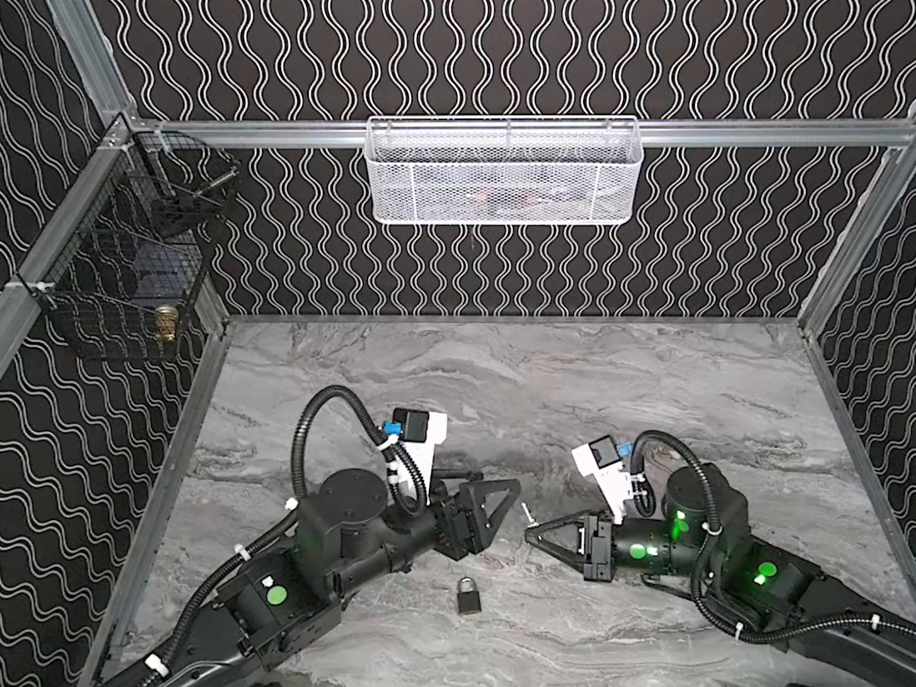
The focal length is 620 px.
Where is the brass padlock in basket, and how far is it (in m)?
(164, 313), 0.826 m
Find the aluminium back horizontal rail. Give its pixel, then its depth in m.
(890, 130), 0.954 m
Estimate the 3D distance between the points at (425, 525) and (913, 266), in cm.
87.2
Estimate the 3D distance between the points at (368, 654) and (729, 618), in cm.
48.5
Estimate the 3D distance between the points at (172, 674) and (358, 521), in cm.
17.5
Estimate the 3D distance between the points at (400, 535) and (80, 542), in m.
0.556
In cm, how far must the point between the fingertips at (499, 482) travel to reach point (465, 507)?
8.4
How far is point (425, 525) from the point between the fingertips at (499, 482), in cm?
11.3
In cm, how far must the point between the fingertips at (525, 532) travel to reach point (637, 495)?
13.0
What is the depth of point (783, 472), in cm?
101.3
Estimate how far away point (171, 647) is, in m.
0.472
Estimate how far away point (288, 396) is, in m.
1.113
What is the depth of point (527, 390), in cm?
111.9
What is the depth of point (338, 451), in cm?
103.6
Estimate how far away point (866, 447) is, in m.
1.088
